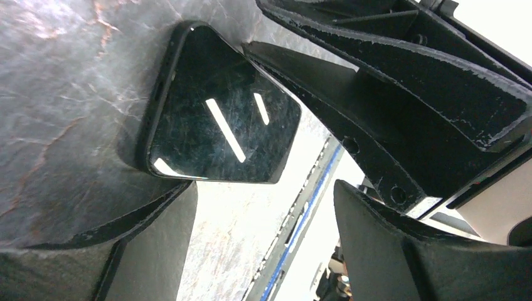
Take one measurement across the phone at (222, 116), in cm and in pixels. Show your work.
Real size ≈ 7.1 cm
Opposite edges: (201, 179), (243, 56)
Size in pixels = √((243 - 201)² + (179 - 56)²) = 130 px
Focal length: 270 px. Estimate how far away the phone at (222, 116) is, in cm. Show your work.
Depth = focal length · real size / size in pixels = 270 · 7.1 / 130 = 14.7 cm
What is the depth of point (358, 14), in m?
0.146
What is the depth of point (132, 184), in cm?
11.7
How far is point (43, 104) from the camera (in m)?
0.080
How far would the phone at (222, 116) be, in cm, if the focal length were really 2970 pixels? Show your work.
Depth = focal length · real size / size in pixels = 2970 · 7.1 / 130 = 162.2 cm
